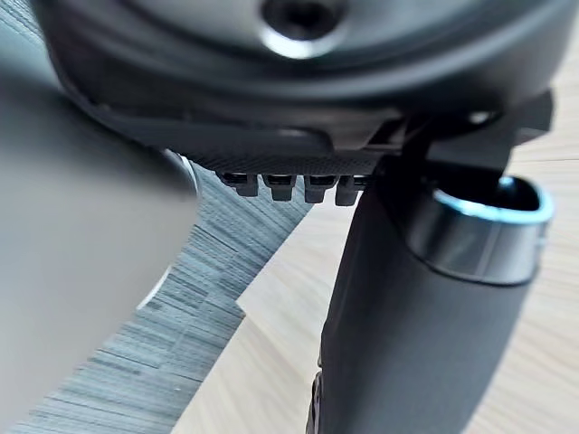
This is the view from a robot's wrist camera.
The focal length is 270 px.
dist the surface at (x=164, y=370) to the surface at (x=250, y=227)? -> roughly 38.0 centimeters
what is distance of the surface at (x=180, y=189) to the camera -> roughly 10.0 centimeters
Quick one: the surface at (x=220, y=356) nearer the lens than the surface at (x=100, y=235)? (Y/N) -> N
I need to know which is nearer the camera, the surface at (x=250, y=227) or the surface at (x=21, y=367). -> the surface at (x=21, y=367)
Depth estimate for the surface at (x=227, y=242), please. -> roughly 63.9 centimeters
